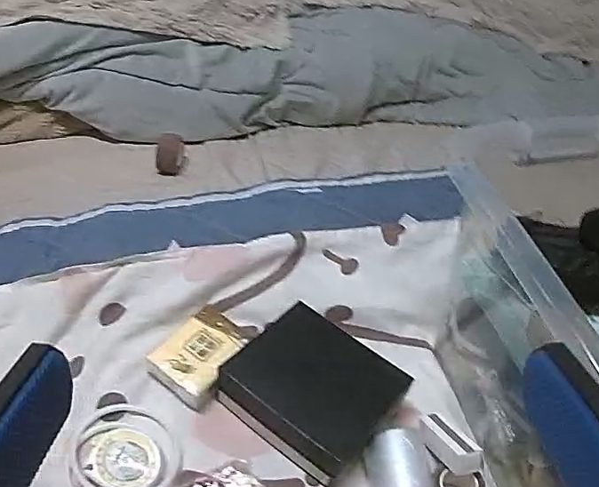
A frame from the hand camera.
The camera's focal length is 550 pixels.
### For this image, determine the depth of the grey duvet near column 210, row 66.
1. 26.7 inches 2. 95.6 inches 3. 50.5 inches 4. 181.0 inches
1

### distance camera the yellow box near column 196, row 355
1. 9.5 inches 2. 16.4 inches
2

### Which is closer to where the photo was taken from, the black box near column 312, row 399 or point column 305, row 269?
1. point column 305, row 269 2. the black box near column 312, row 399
2

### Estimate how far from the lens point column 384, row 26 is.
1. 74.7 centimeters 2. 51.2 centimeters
1

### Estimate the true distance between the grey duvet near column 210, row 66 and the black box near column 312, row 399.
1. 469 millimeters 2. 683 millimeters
1

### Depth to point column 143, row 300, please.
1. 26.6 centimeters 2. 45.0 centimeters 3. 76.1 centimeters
2

